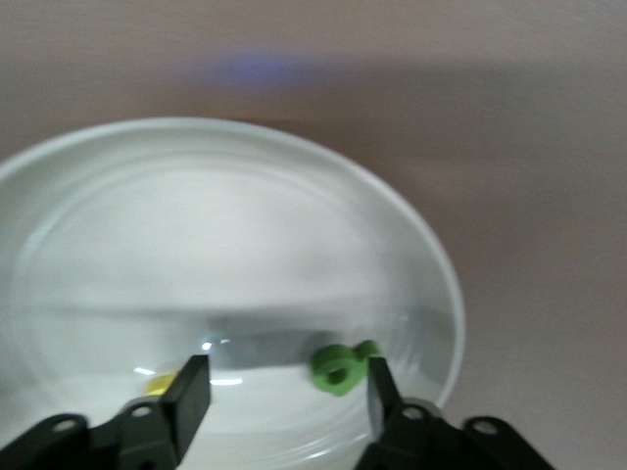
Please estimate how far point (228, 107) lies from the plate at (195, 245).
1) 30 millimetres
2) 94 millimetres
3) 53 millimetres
3) 53 millimetres
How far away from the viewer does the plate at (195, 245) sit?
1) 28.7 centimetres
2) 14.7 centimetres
2) 14.7 centimetres
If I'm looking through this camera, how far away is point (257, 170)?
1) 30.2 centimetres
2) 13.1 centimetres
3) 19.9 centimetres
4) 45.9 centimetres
2) 13.1 centimetres
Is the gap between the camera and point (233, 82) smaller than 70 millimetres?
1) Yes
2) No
2) No
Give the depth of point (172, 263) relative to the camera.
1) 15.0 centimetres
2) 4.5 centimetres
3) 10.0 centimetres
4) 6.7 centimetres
1) 15.0 centimetres
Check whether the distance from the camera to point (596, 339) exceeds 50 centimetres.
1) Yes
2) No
2) No
